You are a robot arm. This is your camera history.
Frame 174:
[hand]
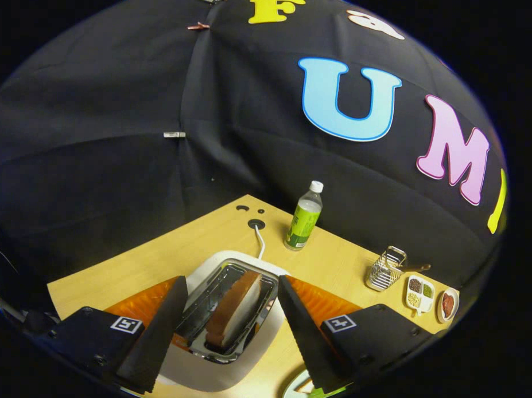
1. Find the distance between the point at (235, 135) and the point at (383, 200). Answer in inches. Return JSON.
{"answer_in": 24.7}
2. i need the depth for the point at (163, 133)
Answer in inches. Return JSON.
{"answer_in": 25.4}
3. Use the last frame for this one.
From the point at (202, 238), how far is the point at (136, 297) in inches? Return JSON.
{"answer_in": 17.0}
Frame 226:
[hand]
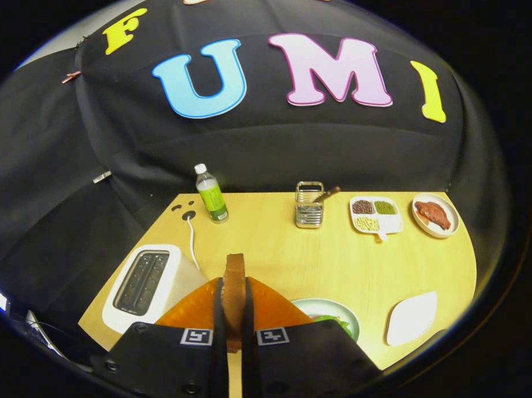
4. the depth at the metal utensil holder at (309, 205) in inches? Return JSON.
{"answer_in": 19.2}
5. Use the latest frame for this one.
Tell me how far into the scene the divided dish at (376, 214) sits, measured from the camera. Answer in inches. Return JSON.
{"answer_in": 19.6}
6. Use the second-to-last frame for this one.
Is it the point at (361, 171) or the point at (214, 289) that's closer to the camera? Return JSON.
{"answer": "point at (214, 289)"}
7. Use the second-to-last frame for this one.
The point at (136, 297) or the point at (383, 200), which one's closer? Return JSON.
{"answer": "point at (136, 297)"}
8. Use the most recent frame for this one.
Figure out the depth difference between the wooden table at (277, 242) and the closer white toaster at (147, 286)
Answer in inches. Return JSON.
{"answer_in": 10.7}
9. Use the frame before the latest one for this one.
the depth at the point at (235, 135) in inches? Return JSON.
{"answer_in": 28.6}
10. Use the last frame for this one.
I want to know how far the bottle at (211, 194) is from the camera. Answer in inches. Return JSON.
{"answer_in": 20.9}
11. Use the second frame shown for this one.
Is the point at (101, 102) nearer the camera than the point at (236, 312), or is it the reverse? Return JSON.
{"answer": "point at (236, 312)"}
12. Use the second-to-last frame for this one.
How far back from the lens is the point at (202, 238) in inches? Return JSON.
{"answer_in": 19.7}
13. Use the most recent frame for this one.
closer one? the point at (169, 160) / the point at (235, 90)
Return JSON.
{"answer": "point at (235, 90)"}
